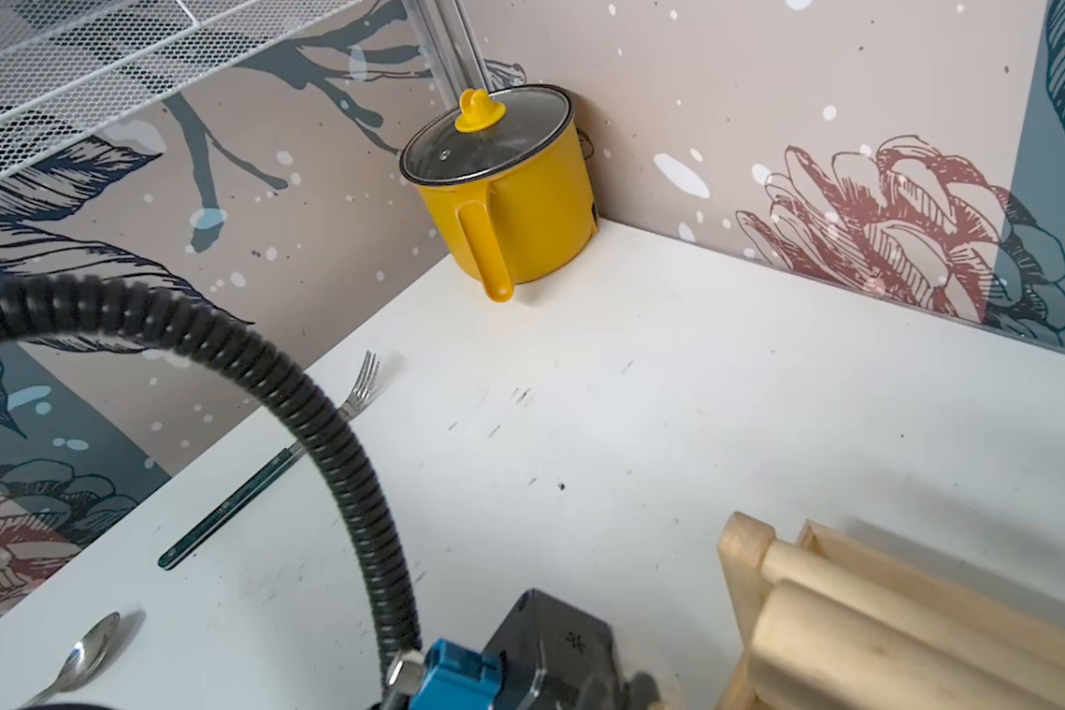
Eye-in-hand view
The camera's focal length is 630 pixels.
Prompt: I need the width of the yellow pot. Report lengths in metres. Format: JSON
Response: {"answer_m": 0.149}

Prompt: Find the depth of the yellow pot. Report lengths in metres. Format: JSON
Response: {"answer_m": 0.534}

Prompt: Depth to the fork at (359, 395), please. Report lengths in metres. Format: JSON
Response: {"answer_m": 0.563}

